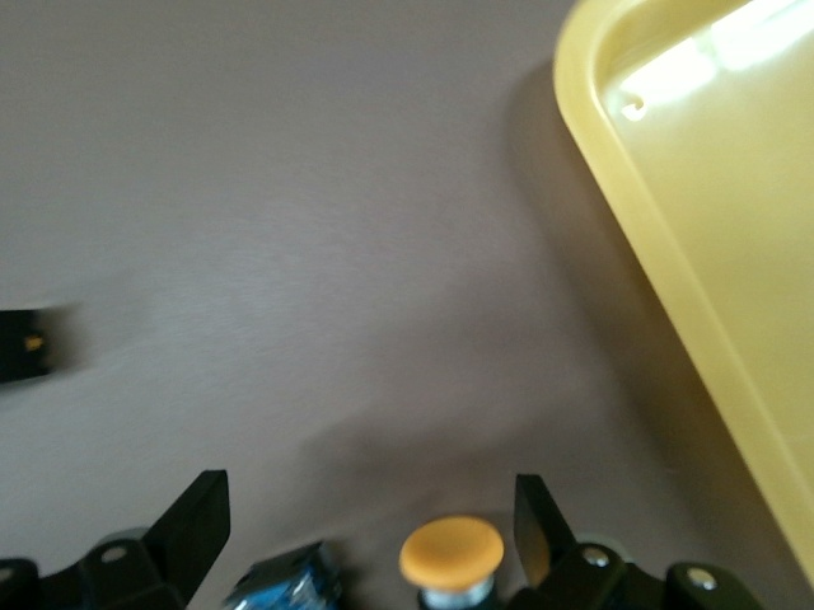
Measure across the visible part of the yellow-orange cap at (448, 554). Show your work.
Actual size ~ 3.8 cm
Endpoints: (401, 554), (503, 554)
Size in the image = 503 - 401 = 102 px
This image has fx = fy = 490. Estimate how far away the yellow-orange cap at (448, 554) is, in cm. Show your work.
Distance from the camera = focal length * actual size / size in the image = 490 * 3.8 / 102 = 18.3 cm
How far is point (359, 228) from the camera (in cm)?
20.3
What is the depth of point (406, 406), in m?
0.202
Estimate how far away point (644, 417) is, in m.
0.196
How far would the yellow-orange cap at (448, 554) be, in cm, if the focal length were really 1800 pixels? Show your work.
Distance from the camera = focal length * actual size / size in the image = 1800 * 3.8 / 102 = 67.1 cm
